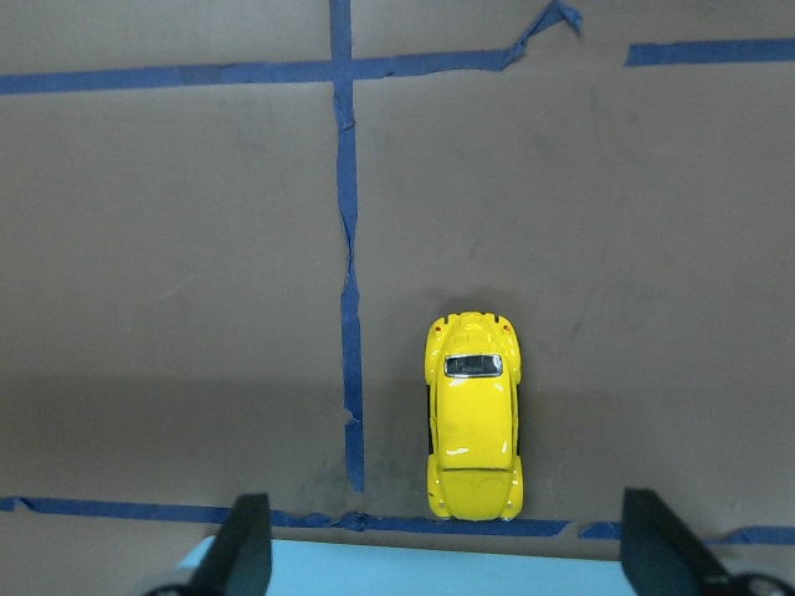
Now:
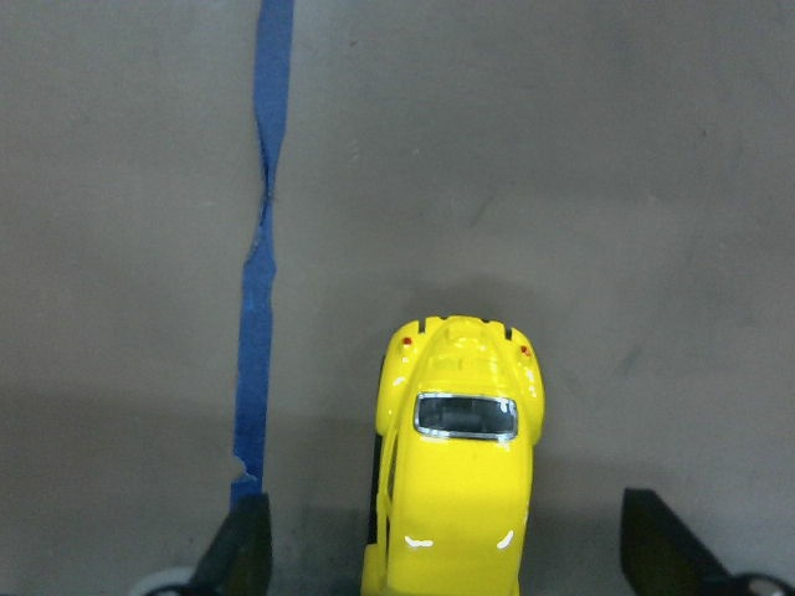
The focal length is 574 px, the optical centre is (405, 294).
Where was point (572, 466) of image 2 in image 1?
[548, 397]
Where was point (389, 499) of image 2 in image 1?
[436, 418]
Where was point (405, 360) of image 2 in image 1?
[438, 339]
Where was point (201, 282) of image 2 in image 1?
[318, 308]
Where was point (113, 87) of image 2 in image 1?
[260, 204]
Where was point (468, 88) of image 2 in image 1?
[458, 182]
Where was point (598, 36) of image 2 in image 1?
[529, 144]
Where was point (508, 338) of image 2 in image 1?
[496, 321]
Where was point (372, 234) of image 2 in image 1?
[412, 270]
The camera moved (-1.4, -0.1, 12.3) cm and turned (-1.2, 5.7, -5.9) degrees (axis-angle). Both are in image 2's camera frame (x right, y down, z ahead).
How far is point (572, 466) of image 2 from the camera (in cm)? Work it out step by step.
In image 1: (548, 397)
Lens distortion: small
Without the rotation = (548, 397) rotated by (1.2, -5.7, 5.9) degrees = (478, 394)
Disparity in x = 478 - 572 = -94 px
Pixels from centre = 478 - 405 = 73 px
Depth = (focal length · move right - pixels from centre · move ahead) / disparity = (574 · (-1.4) - 73 · 12.3) / (-94) = (-803.6 - 897.9) / (-94) = -1701.5 / (-94) = 18.1 cm
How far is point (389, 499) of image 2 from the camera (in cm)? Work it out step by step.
In image 1: (436, 418)
Lens distortion: small
Without the rotation = (436, 418) rotated by (1.2, -5.7, 5.9) degrees = (367, 405)
Disparity in y = 405 - 499 = -94 px
Pixels from centre = 405 - 294 = 111 px
Depth = (focal length · move down - pixels from centre · move ahead) / disparity = (574 · (-0.1) - 111 · 12.3) / (-94) = (-57.4 - 1365.3) / (-94) = -1422.7 / (-94) = 15.1 cm
